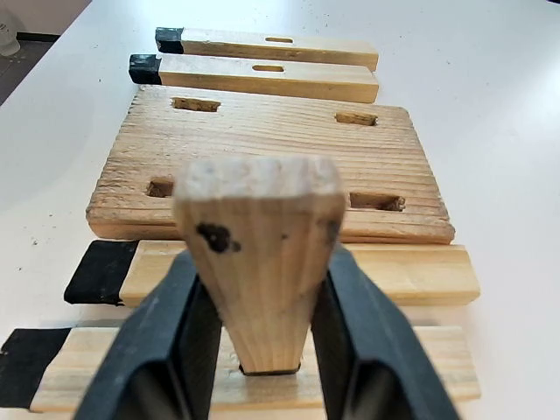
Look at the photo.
In this image, the depth of the point at x=154, y=211 is roughly 5.1 inches.
Of the point at x=48, y=388 and the point at x=28, y=303, the shallower in depth is the point at x=48, y=388.
The distance of the point at x=28, y=303 from the point at x=154, y=211 is about 3.2 inches.
